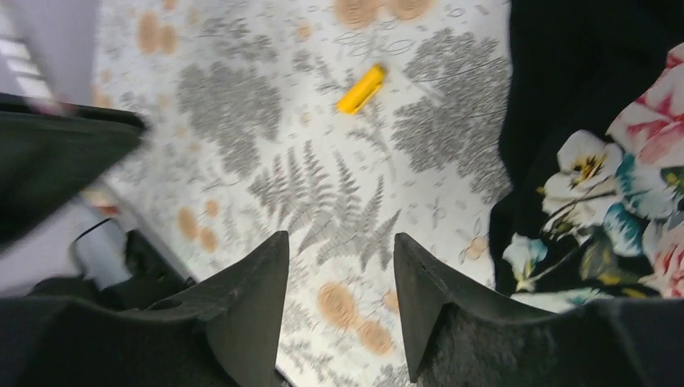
How far is point column 270, row 293 to point column 112, row 16?
A: 49.0 centimeters
B: 107.5 centimeters
=> A
How far is point column 499, row 186 to point column 89, row 145?
A: 30.9 centimeters
B: 15.3 centimeters
C: 21.7 centimeters
D: 10.7 centimeters
=> C
How far is point column 632, row 190 to point column 213, row 359?
A: 10.5 centimeters
B: 6.6 centimeters
C: 4.2 centimeters
D: 16.7 centimeters
=> D
What depth does the camera see point column 499, row 186 at?
A: 21.5 centimeters
B: 11.8 centimeters
=> A
point column 274, row 267 vs point column 632, row 190, which is further away
A: point column 274, row 267
B: point column 632, row 190
=> B
Work out which of point column 112, row 16 and point column 213, row 359 is closer to the camera.
A: point column 112, row 16
B: point column 213, row 359
=> B
What's the depth to point column 270, row 293?
A: 21.7 centimeters
B: 10.8 centimeters
=> B
